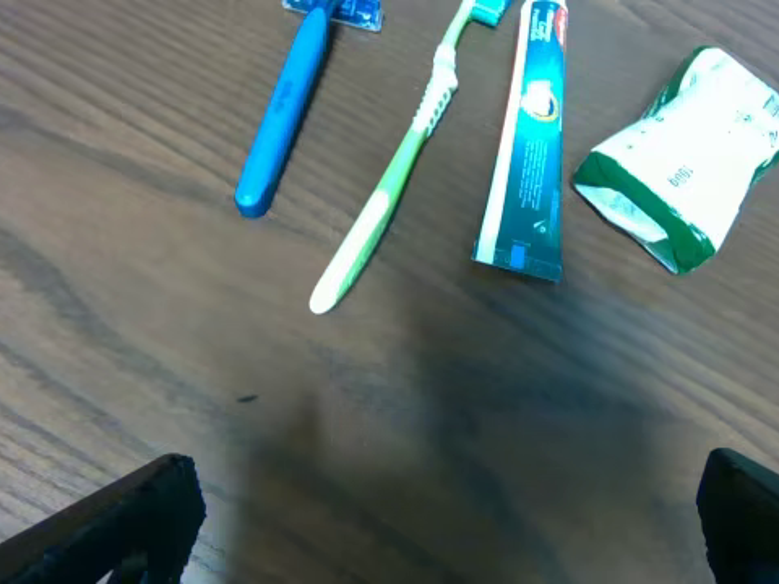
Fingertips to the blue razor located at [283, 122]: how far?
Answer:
around 14.9cm
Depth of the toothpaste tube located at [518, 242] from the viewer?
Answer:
around 19.1cm
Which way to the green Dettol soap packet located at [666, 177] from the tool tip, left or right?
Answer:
right
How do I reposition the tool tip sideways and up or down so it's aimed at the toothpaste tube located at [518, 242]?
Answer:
3.0cm right; 0.4cm up
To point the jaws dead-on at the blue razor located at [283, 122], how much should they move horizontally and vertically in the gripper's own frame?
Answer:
5.6cm left; 4.3cm up
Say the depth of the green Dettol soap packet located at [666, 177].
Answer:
around 18.3cm
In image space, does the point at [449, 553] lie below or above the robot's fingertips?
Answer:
below
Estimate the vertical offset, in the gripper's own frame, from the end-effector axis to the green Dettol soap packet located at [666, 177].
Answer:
2.8cm up
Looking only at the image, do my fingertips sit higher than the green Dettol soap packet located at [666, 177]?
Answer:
no
